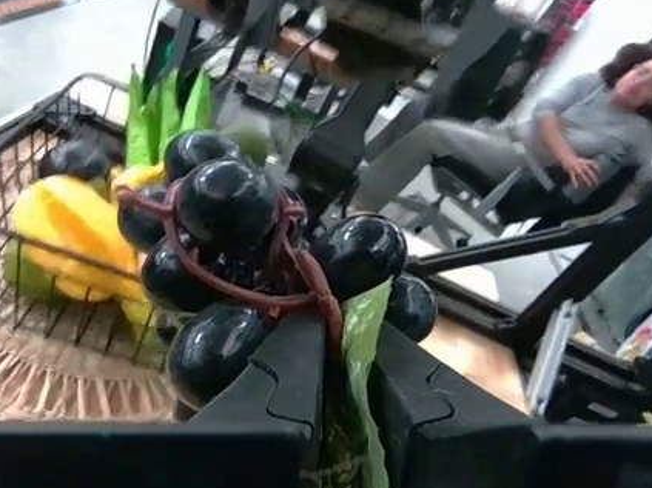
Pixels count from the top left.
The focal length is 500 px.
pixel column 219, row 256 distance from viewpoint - 111 millimeters.
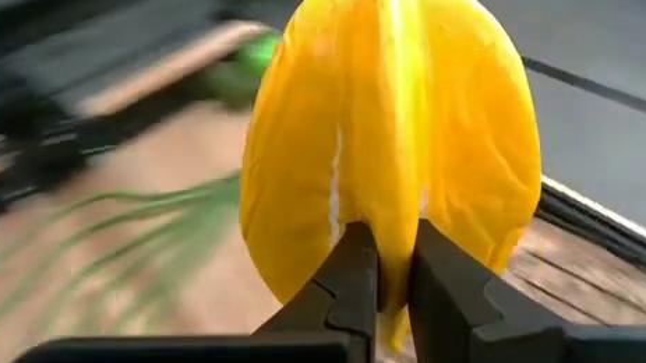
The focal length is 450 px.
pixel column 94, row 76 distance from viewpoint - 2724 millimeters.
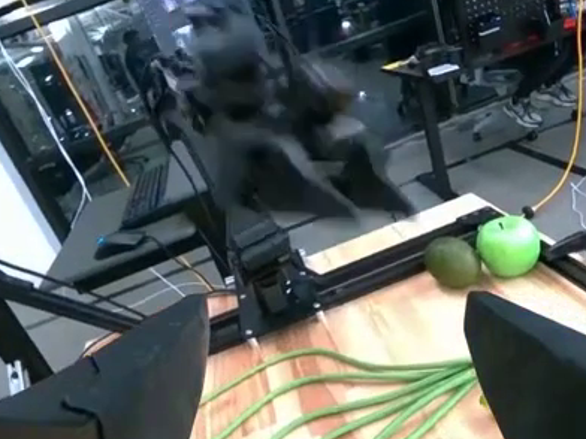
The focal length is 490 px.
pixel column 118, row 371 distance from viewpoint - 68 millimeters.
